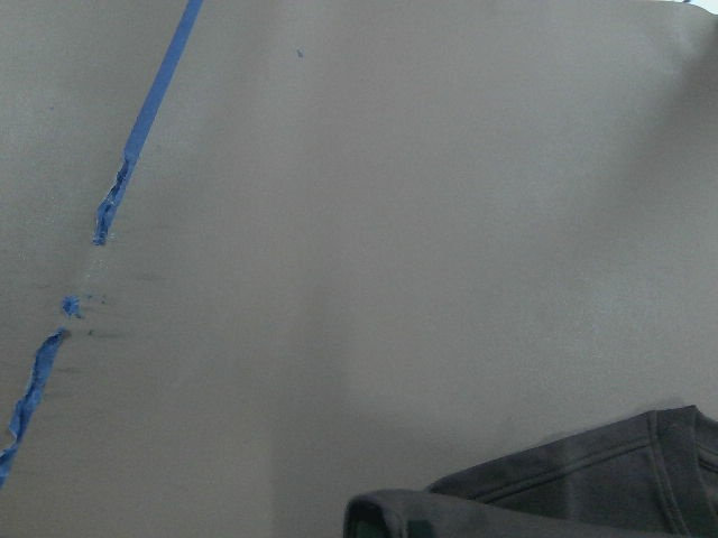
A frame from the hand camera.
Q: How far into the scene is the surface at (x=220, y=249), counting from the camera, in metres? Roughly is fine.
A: 0.28 m
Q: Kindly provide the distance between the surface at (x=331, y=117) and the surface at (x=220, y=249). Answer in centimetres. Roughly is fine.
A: 11 cm
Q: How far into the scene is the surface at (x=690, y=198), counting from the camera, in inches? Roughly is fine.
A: 12 in
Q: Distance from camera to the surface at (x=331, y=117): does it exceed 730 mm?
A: no
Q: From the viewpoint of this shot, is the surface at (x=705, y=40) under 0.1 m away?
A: no
